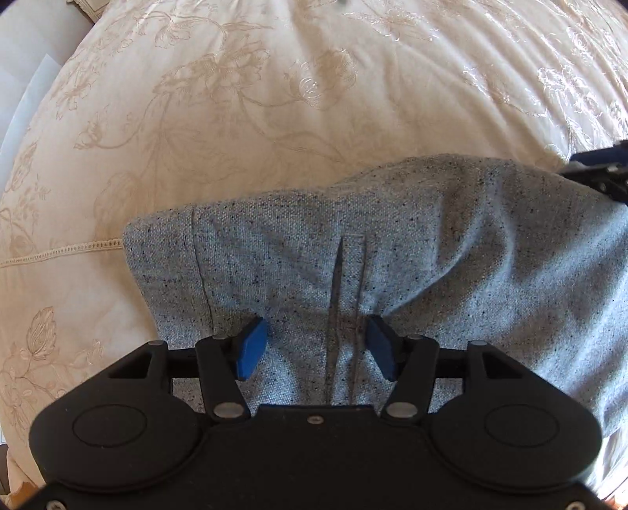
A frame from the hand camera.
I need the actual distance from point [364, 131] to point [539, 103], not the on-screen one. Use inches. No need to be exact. About 6 inches.
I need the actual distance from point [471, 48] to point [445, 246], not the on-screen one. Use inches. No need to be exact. About 8 inches.
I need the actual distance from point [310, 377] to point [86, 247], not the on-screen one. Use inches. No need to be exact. About 7 inches.
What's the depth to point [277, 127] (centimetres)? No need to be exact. 17 centimetres from the camera.
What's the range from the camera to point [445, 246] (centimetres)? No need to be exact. 12 centimetres from the camera.
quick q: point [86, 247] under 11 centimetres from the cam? No.
